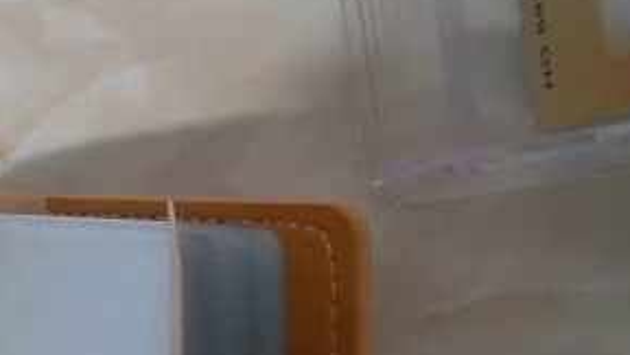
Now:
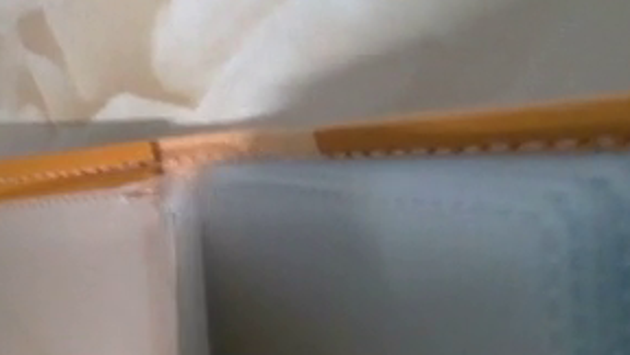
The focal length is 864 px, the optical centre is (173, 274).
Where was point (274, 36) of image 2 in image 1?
[76, 113]
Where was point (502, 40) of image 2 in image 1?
[236, 130]
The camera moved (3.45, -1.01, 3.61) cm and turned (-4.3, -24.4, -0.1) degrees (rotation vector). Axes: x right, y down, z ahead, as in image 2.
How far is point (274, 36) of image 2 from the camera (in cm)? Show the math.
In image 1: (76, 113)
Lens distortion: small
With the camera's turn undone = (76, 113) rotated by (4.3, 24.4, 0.1) degrees = (456, 35)
Parallax in x = 456 - 274 = 182 px
Pixels from centre = 456 - 173 = 283 px
Depth = (focal length · move right - pixels from centre · move ahead) / parallax = (864 · 3.45 - 283 · 3.61) / 182 = (2980.8 - 1021.63) / 182 = 1959.17 / 182 = 10.8 cm
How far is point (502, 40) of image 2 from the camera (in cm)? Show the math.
In image 1: (236, 130)
Lens distortion: small
With the camera's turn undone = (236, 130) rotated by (4.3, 24.4, 0.1) degrees = (649, 37)
Parallax in x = 649 - 502 = 147 px
Pixels from centre = 649 - 173 = 476 px
Depth = (focal length · move right - pixels from centre · move ahead) / parallax = (864 · 3.45 - 476 · 3.61) / 147 = (2980.8 - 1718.36) / 147 = 1262.44 / 147 = 8.6 cm
